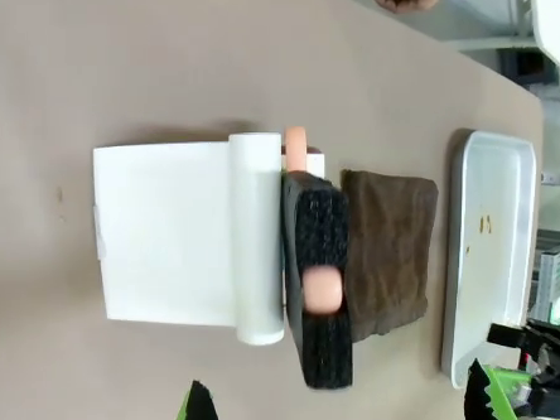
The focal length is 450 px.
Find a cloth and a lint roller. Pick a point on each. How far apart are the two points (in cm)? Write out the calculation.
Cloth: at (390, 254), depth ~ 46.2 cm
Lint roller: at (257, 235), depth ~ 22.4 cm
Gap in the image plane ~ 10.4 cm
Depth gap = 46.2 - 22.4 = 23.8 cm
Straight-line distance = sqrt(gap in the image plane**2 + depth gap**2) = sqrt(10.4**2 + 23.8**2) = 26.0 cm
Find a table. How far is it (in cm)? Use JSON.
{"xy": [95, 57], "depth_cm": 22.3}
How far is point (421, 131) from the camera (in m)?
0.49
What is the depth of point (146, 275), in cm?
25.1
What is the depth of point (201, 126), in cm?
28.8
